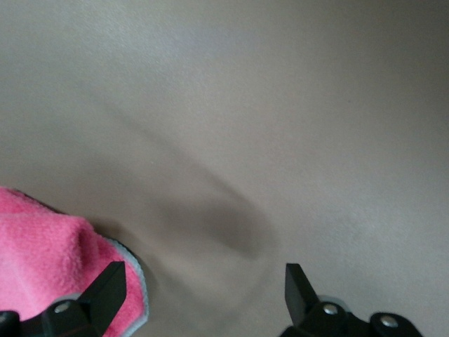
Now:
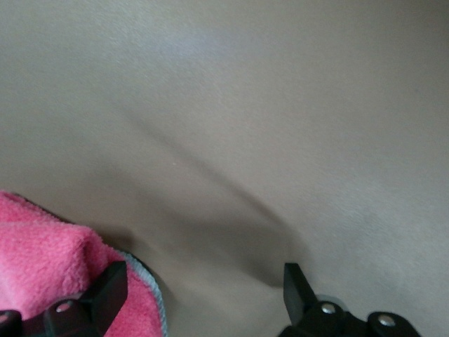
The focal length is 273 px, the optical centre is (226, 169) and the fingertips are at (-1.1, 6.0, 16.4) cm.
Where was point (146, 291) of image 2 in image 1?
[130, 271]
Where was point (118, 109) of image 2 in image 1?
[109, 108]
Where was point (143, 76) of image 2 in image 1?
[135, 76]
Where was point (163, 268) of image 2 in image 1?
[146, 251]
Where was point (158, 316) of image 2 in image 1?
[140, 292]
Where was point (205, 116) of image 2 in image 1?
[192, 114]
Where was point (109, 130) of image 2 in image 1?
[100, 130]
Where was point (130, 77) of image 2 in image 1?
[123, 77]
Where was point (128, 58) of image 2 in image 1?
[122, 58]
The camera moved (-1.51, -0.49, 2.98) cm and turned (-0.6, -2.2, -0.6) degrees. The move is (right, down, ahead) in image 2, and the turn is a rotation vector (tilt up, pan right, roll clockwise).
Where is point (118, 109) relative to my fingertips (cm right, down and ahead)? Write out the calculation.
Same point in image 1: (109, 108)
Lens distortion: small
Corrected for the turn = (109, 108) rotated by (0.6, 2.2, 0.6) degrees = (122, 105)
Parallax in x = 122 - 118 = 4 px, too small to triangulate
Estimated depth ≈ 14.7 cm
Right of the camera = (x - centre x) · depth / focal length = (118 - 226) · 14.7 / 273 = -5.8 cm
Down from the camera = (y - centre y) · depth / focal length = (109 - 169) · 14.7 / 273 = -3.2 cm
From the fingertips = (right, down, depth) - fingertips = (-5.8, -3.2, 14.7) - (-1.1, 6.0, 16.4) = (-4.7, -9.2, -1.7) cm
Is that point where the fingertips would close? no
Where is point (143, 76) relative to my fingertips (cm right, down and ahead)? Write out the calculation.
Same point in image 1: (135, 76)
Lens distortion: small
Corrected for the turn = (135, 76) rotated by (0.6, 2.2, 0.6) degrees = (147, 73)
Parallax in x = 147 - 143 = 4 px, too small to triangulate
Estimated depth ≈ 14.5 cm
Right of the camera = (x - centre x) · depth / focal length = (143 - 226) · 14.5 / 273 = -4.4 cm
Down from the camera = (y - centre y) · depth / focal length = (76 - 169) · 14.5 / 273 = -4.9 cm
From the fingertips = (right, down, depth) - fingertips = (-4.4, -4.9, 14.5) - (-1.1, 6.0, 16.4) = (-3.3, -10.9, -1.9) cm
Is that point where the fingertips would close? no
